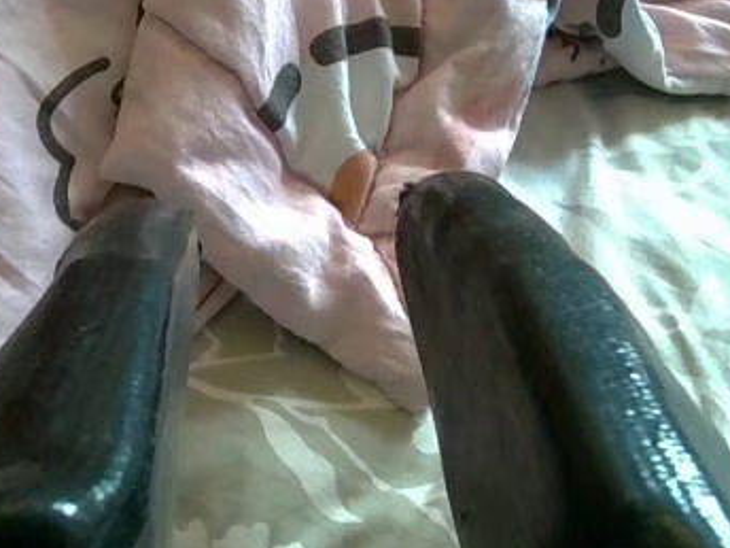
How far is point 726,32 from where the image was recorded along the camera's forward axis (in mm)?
380

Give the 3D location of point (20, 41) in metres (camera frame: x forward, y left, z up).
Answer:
(0.244, 0.106, 0.071)

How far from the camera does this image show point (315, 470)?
0.862 ft

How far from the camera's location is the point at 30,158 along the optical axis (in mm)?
241

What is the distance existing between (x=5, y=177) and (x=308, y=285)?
0.317ft

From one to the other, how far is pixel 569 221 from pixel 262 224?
133mm

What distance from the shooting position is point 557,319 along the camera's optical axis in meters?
0.07

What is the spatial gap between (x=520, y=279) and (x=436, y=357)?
0.073ft

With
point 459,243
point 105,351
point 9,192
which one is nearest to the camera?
point 105,351

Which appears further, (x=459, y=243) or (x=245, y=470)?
(x=245, y=470)

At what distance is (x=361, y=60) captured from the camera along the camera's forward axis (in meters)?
0.28

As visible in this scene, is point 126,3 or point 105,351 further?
point 126,3

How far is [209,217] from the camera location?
252mm

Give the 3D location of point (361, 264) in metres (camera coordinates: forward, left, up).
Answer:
(0.271, 0.002, 0.003)

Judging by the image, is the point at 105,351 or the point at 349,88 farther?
the point at 349,88

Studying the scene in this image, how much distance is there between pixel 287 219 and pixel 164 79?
5.8cm

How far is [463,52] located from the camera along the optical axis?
289 mm

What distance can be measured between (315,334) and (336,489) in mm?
47

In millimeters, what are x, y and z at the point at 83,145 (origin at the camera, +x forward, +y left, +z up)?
(253, 88, 40)

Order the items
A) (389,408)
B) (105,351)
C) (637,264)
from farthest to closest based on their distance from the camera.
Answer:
(637,264), (389,408), (105,351)

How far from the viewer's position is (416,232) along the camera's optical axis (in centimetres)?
9.7

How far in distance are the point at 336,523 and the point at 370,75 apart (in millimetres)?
143

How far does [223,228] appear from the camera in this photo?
0.25m
